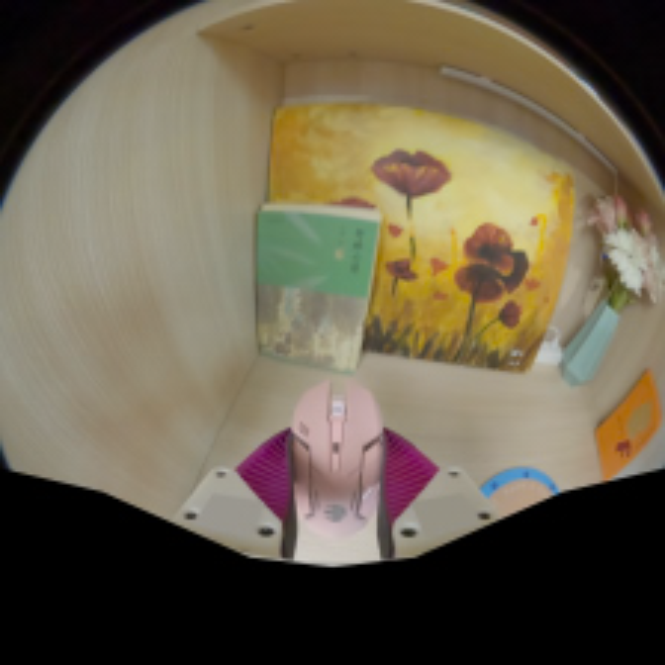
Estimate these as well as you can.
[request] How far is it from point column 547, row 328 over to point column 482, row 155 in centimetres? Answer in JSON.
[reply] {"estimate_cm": 30.8}
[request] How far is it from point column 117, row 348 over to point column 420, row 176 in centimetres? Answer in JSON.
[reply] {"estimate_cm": 38.9}
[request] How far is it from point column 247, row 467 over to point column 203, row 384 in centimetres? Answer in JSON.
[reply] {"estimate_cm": 21.2}
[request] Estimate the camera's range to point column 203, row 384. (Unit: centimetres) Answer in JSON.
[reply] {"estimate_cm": 27.9}
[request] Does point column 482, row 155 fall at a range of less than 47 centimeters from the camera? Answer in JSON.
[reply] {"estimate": true}
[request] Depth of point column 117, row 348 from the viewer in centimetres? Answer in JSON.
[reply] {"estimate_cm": 14.6}
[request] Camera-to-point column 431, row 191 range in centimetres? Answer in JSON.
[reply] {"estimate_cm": 29.8}
